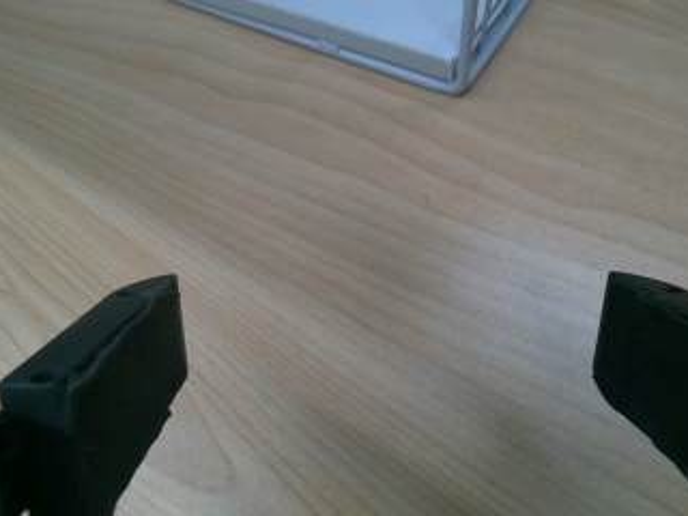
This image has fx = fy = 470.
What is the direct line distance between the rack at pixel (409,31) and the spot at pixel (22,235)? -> 16.7 centimeters
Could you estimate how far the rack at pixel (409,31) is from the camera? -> 18.3 centimeters
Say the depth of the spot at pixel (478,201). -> 15.6 centimeters
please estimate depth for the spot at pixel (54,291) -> 16.2 centimeters
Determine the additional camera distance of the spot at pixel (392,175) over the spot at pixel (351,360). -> 2.8 centimeters
